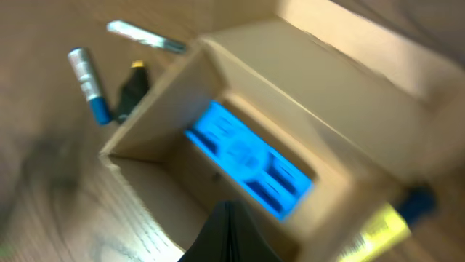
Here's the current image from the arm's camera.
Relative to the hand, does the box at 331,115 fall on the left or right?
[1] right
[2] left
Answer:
1
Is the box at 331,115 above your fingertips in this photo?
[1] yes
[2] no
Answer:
1
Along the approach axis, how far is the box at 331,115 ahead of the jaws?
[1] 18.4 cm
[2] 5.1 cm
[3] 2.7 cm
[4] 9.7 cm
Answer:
4
